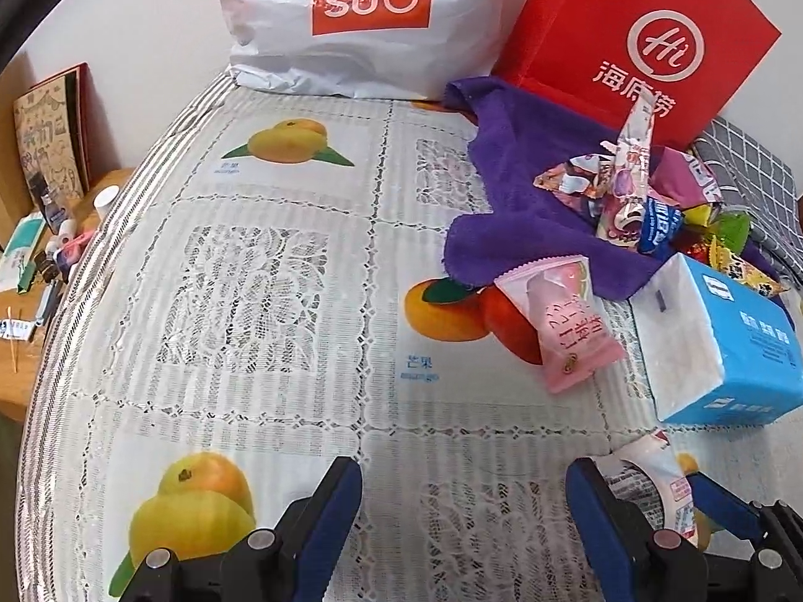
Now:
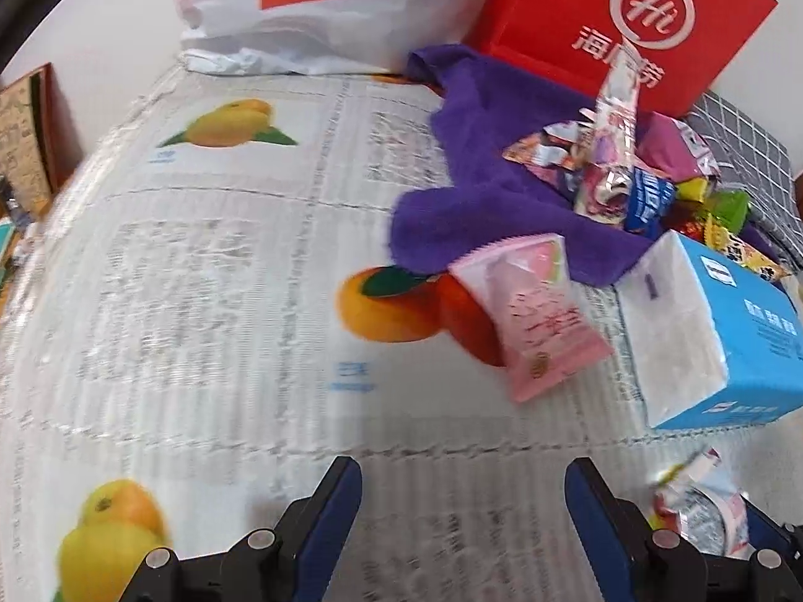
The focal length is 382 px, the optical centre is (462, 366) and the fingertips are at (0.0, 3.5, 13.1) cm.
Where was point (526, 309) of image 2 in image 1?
[560, 317]
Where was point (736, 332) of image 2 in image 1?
[732, 339]
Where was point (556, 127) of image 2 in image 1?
[579, 159]
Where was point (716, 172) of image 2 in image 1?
[719, 199]
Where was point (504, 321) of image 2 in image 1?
[541, 327]
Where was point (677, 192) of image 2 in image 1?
[684, 218]
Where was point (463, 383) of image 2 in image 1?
[507, 376]
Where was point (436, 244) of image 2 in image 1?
[483, 262]
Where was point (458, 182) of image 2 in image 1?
[498, 208]
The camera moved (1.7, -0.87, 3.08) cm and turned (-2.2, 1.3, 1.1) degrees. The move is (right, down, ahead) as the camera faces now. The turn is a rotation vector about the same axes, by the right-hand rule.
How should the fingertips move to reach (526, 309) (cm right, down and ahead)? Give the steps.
Match in image 1: (560, 317)
Lens distortion: too large to triangulate
Depth by eye: about 14.7 cm
Right of the camera = (x - centre x) * depth / focal length = (526 - 462) * 14.7 / 382 = 2.5 cm
Down from the camera = (y - centre y) * depth / focal length = (309 - 366) * 14.7 / 382 = -2.2 cm
From the fingertips = (right, down, depth) - fingertips = (2.5, -2.2, 14.7) - (0.0, 3.5, 13.1) = (2.5, -5.7, 1.6) cm
Would closing now pinch that exact spot? no
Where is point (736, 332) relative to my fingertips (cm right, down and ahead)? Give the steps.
Match in image 1: (732, 339)
Lens distortion: too large to triangulate
Depth by eye: about 14.2 cm
Right of the camera: about 12.6 cm
Down from the camera: about -1.5 cm
From the fingertips = (right, down, depth) - fingertips = (12.6, -1.5, 14.2) - (0.0, 3.5, 13.1) = (12.6, -5.0, 1.1) cm
Would closing now pinch that exact spot? no
